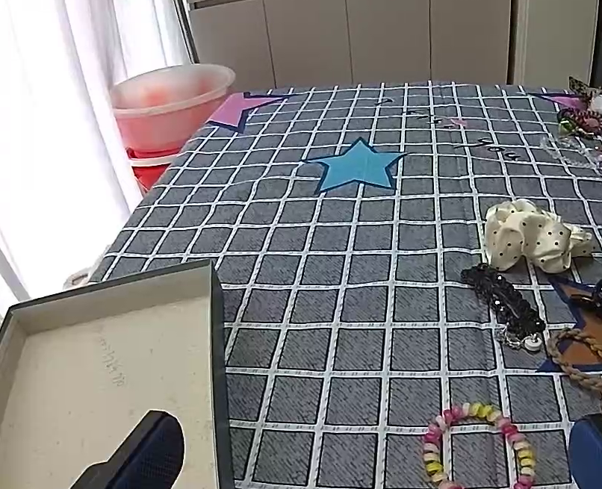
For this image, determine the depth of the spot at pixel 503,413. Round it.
About 26 cm.
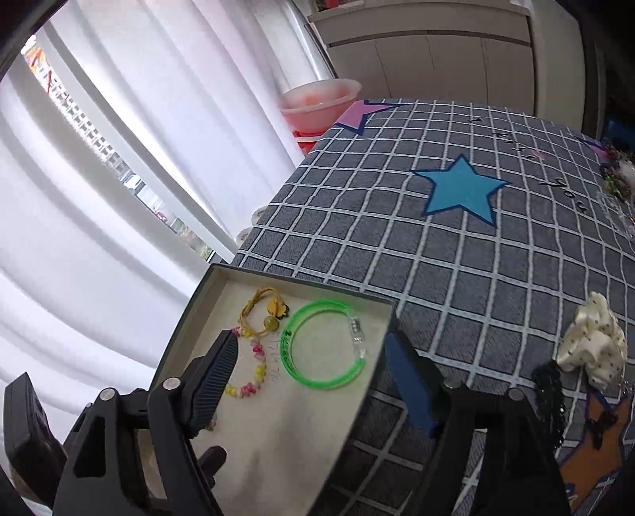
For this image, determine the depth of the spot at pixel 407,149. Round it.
About 31 cm.
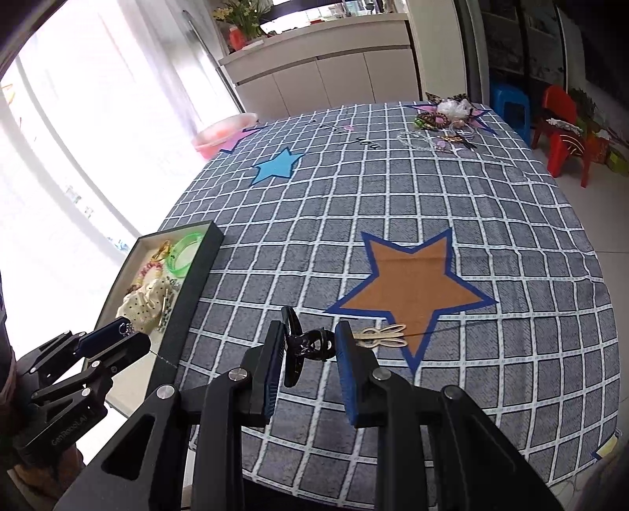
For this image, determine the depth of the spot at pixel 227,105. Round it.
About 127 cm.
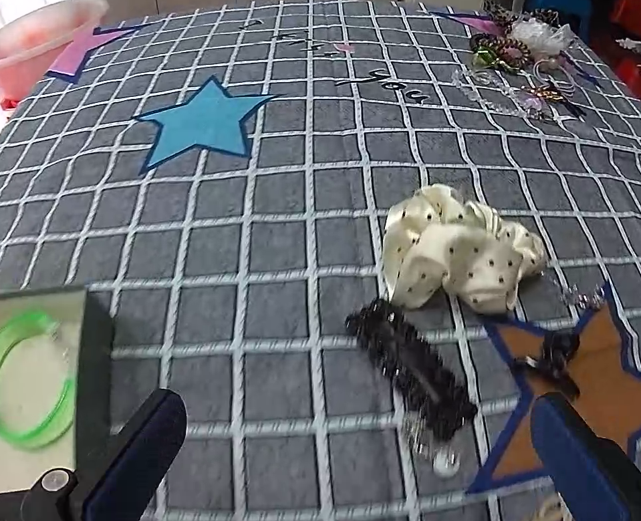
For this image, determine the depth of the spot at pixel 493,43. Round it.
About 38 cm.
